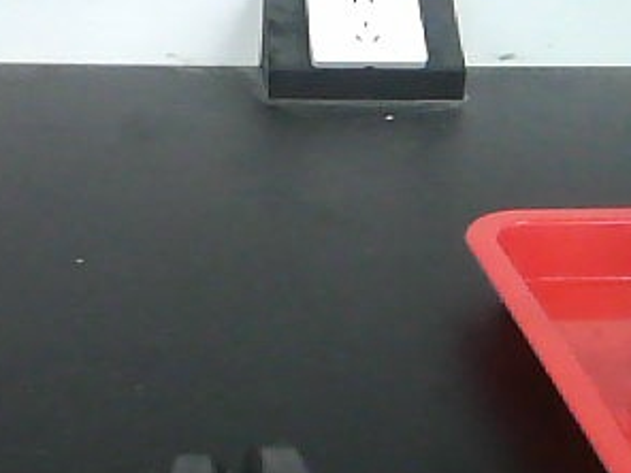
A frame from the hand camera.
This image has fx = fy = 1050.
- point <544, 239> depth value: 53 centimeters
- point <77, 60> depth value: 84 centimeters
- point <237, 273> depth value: 53 centimeters
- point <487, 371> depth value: 46 centimeters
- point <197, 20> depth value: 84 centimeters
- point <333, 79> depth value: 78 centimeters
